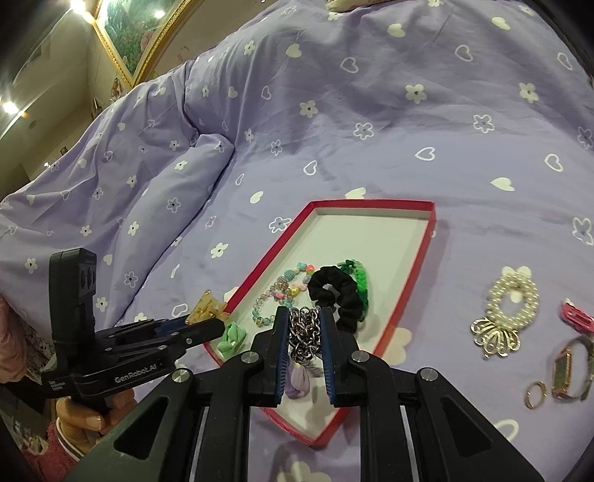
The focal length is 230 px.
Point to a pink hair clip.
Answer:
(575, 317)

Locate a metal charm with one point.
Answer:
[509,308]

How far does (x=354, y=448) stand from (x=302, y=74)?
2.019ft

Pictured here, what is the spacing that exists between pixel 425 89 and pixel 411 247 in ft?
1.063

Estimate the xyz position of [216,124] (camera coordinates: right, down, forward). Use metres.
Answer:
(-0.292, -0.448, 0.656)

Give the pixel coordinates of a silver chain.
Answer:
(305,334)

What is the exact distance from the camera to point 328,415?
0.540 ft

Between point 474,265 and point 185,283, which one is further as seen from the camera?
point 185,283

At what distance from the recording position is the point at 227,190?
623 mm

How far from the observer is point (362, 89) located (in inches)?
14.06

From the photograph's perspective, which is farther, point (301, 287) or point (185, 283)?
point (185, 283)

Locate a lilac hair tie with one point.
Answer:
(297, 382)

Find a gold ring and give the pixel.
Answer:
[535,395]

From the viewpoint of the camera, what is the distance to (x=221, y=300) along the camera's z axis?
0.346 metres

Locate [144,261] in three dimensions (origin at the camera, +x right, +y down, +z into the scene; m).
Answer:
(-0.435, 0.020, 0.527)

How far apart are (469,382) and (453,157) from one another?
1.039 feet

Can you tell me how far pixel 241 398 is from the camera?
56mm

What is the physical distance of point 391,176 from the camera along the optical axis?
338 mm

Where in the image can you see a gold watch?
(568, 371)

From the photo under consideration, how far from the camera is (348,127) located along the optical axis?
41.6 cm

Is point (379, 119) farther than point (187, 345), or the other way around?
point (379, 119)

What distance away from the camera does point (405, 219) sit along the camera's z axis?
28.4 centimetres
